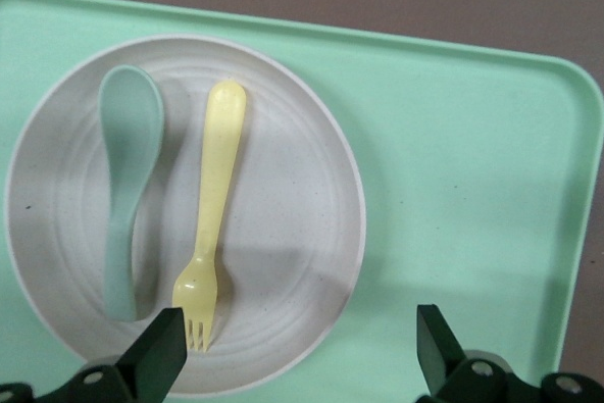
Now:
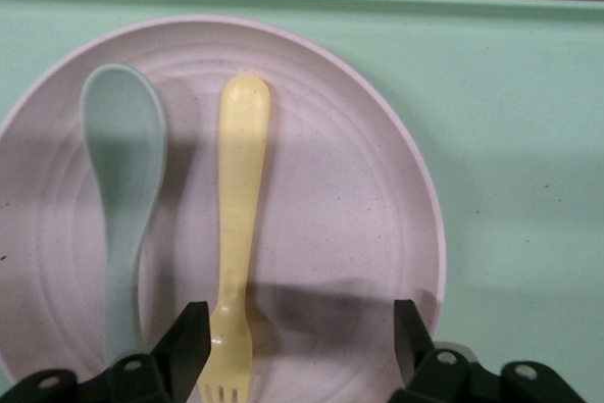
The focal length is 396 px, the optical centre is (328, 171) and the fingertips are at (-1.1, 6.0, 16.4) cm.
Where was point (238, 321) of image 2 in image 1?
[208, 270]
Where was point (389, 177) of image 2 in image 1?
[332, 169]
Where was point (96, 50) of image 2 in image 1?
[114, 53]
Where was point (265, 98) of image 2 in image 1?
[242, 100]
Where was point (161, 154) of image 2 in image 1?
[158, 137]
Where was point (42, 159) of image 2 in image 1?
[64, 133]
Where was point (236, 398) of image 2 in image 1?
[201, 331]
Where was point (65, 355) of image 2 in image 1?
[70, 287]
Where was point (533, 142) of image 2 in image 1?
[447, 151]
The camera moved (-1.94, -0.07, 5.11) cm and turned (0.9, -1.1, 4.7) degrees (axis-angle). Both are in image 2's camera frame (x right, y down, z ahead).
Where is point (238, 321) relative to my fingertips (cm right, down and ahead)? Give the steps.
Same point in image 1: (208, 270)
Lens distortion: small
With the camera's turn undone = (208, 270) rotated by (-0.9, 1.1, -4.7) degrees = (224, 285)
Parallax in y = 285 - 321 = -36 px
Pixels from centre = 285 - 171 = 114 px
Depth = (focal length * move down - pixels from centre * move ahead) / parallax = (396 * (-0.07) - 114 * 5.11) / (-36) = (-27.72 - 582.54) / (-36) = -610.26 / (-36) = 17.0 cm
Right of the camera = (x - centre x) * depth / focal length = (238 - 328) * 17.0 / 396 = -3.9 cm
Down from the camera = (y - centre y) * depth / focal length = (321 - 171) * 17.0 / 396 = 6.4 cm
Offset = (right, down, depth) - fingertips = (-3.9, 6.4, 17.0) - (-1.1, 6.0, 16.4) = (-2.8, 0.4, 0.6) cm
Would closing now pinch that exact spot? maybe
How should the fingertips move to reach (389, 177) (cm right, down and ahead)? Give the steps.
Same point in image 1: (332, 169)
Lens distortion: small
With the camera's turn undone = (332, 169) rotated by (-0.9, 1.1, -4.7) degrees = (340, 175)
Parallax in x = 340 - 389 = -49 px
Pixels from centre = 340 - 328 = 12 px
Depth = (focal length * move right - pixels from centre * move ahead) / parallax = (396 * (-1.94) - 12 * 5.11) / (-49) = (-768.24 - 61.32) / (-49) = -829.56 / (-49) = 16.9 cm
Right of the camera = (x - centre x) * depth / focal length = (389 - 328) * 16.9 / 396 = 2.6 cm
Down from the camera = (y - centre y) * depth / focal length = (177 - 171) * 16.9 / 396 = 0.3 cm
Offset = (right, down, depth) - fingertips = (2.6, 0.3, 16.9) - (-1.1, 6.0, 16.4) = (3.7, -5.7, 0.5) cm
Would closing now pinch that exact spot? no
